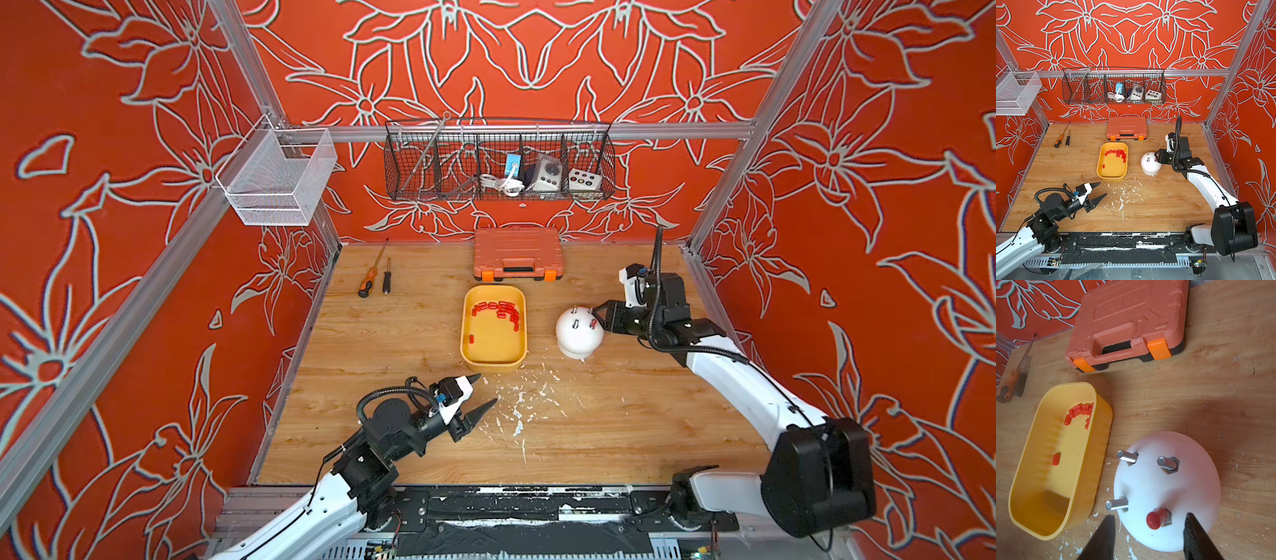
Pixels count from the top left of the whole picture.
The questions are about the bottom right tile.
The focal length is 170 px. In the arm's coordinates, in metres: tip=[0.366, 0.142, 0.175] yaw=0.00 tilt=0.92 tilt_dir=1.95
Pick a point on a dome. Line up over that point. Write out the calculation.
Dome: at (1195, 478)
Spot straight below the gripper: (1177, 515)
Offset right in the image ≈ 0.015 m
Offset up in the image ≈ 0.028 m
Image right, in the arm's axes = (cos(yaw), sin(yaw)) = (cos(0.00), sin(0.00)) = (1.000, 0.000)
Image up, in the arm's axes = (-sin(yaw), cos(yaw)) = (0.000, 1.000)
Move = offset right · image right + offset up · image up = 0.015 · (1.000, 0.000) + 0.028 · (0.000, 1.000) = (0.015, 0.028) m
New position = tip + move = (0.366, 0.142) + (0.015, 0.028) = (0.381, 0.170) m
Distance to move = √(0.015² + 0.028²) = 0.032 m
Lined up before moving (within 0.02 m)? 0.032 ≥ 0.02, so no
